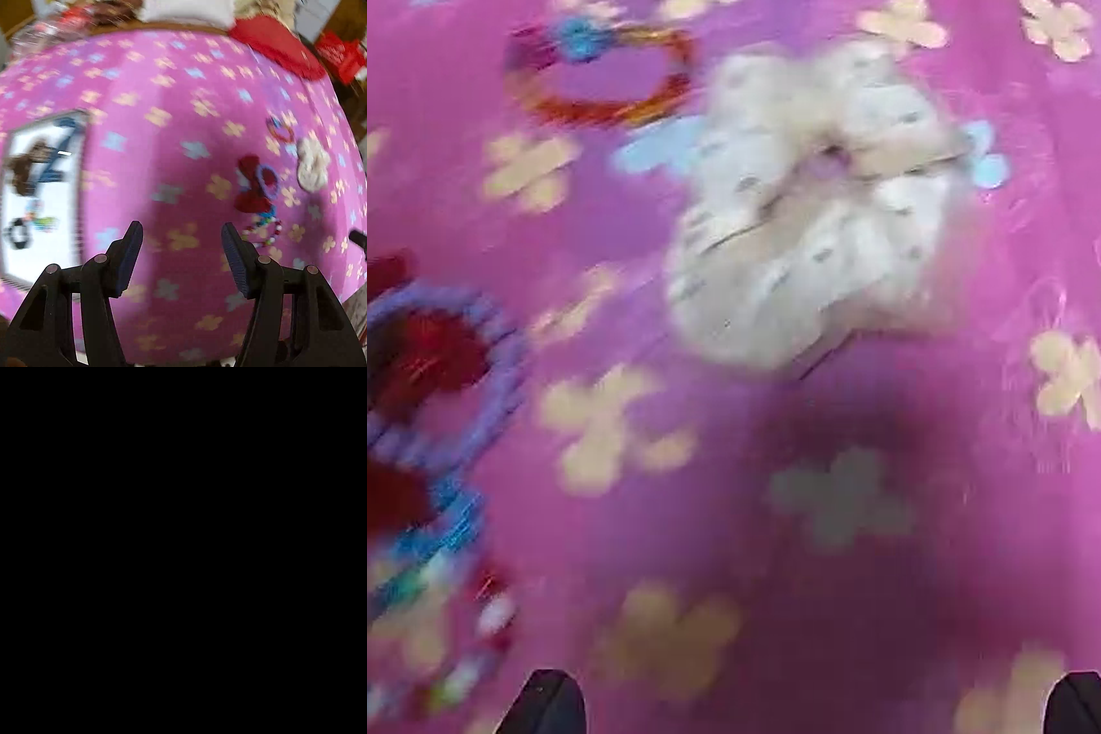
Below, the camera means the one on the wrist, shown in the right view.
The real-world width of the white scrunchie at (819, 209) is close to 9 cm.
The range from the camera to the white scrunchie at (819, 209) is 24 cm.
